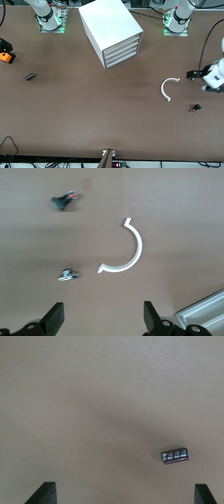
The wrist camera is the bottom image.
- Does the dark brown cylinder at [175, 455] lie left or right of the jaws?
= right
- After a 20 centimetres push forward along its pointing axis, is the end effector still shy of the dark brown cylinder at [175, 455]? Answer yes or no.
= yes
